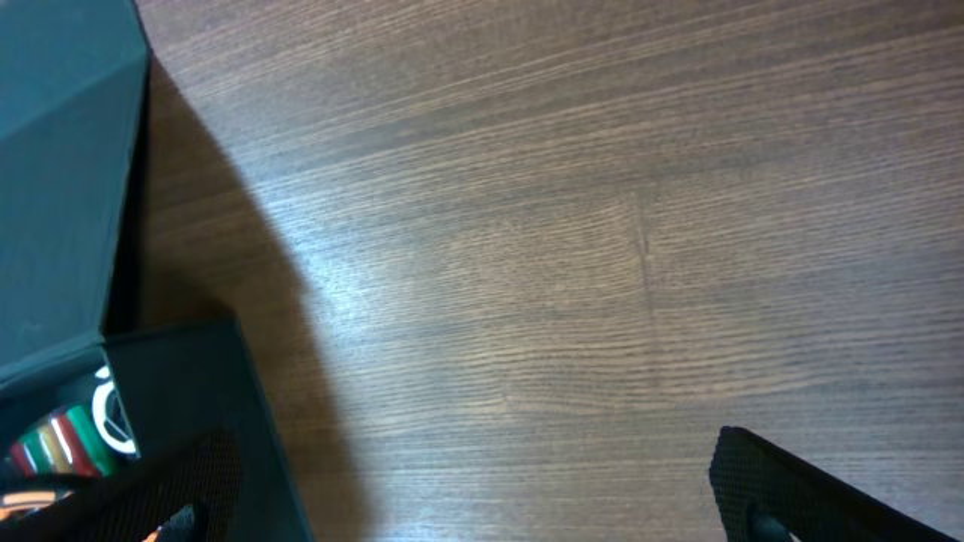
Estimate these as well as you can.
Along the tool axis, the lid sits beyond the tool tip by 10 inches.
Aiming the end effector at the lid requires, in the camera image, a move up.
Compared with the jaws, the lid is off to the left.
